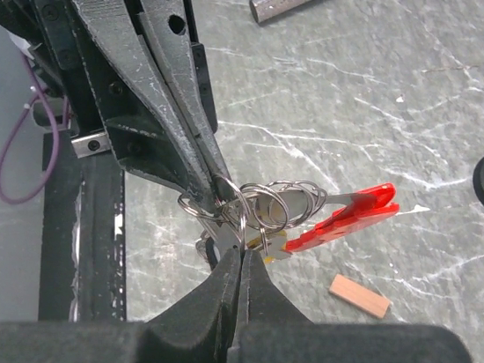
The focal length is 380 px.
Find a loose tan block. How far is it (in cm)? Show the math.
Position in the image: (359, 295)
Edges: (332, 282), (386, 310)
Apparent size = sqrt((386 - 332)^2 + (310 - 282)^2) = 61 px
Actual size ≈ 7.5 cm
Distance from the camera = focal length * actual size / apparent size = 380 * 7.5 / 61 = 46.7 cm
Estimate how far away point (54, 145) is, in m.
0.59
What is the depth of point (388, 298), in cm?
49.9
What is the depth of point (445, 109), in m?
0.58
